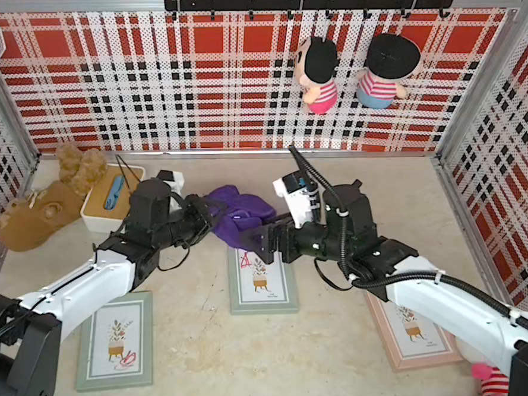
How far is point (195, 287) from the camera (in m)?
0.984
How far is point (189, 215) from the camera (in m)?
0.777
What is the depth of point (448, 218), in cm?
109.7
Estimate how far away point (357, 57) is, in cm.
106.2
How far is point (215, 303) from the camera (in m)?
0.955
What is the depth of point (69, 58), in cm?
104.7
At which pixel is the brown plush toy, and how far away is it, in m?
(48, 209), 0.970 m
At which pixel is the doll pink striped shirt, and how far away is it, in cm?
(315, 63), 96.8 cm
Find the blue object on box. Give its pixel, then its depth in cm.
(109, 204), 108.1 cm
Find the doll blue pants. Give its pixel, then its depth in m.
(389, 59), 0.941 m
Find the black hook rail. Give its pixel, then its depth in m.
(445, 3), 0.906 m
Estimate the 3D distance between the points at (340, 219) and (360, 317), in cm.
40.3
